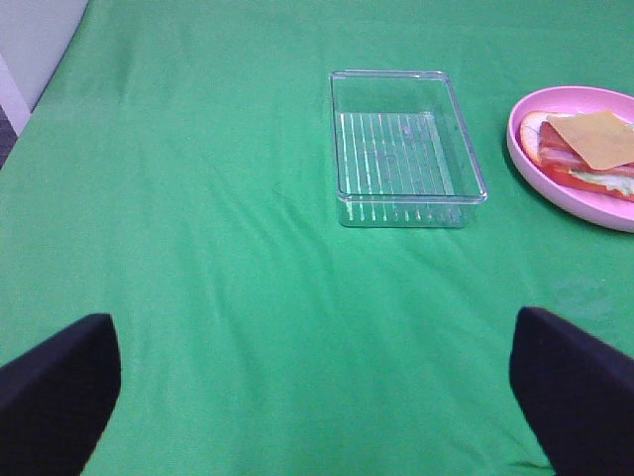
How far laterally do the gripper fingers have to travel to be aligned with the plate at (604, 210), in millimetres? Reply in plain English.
In the left-right direction, the plate at (604, 210) is displaced from the claw by 272mm to the right.

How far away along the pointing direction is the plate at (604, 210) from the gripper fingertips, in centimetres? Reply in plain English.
Looking down the gripper's axis, the fingertips are behind the plate at (604, 210) by 32.2cm.

